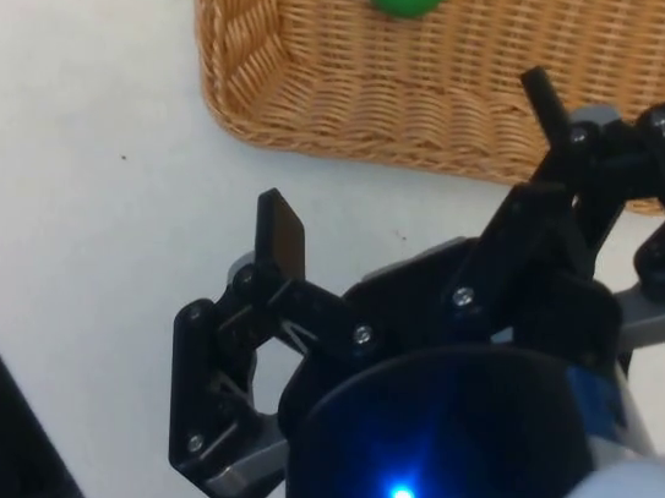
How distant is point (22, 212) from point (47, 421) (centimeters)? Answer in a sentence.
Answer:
Point (47, 421) and point (22, 212) sit about 18.9 centimeters from each other.
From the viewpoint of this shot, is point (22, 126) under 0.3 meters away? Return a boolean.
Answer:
False
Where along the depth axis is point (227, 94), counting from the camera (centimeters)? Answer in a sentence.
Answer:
Along the camera's viewing axis, point (227, 94) is 39.9 centimeters out.
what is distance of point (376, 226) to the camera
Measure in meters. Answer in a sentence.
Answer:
Relative to the camera, point (376, 226) sits at a depth of 0.482 meters.
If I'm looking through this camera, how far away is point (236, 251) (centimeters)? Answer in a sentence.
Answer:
The range from the camera to point (236, 251) is 50.6 centimeters.
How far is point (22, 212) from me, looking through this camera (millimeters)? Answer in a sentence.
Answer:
The estimated depth of point (22, 212) from the camera is 516 millimeters.
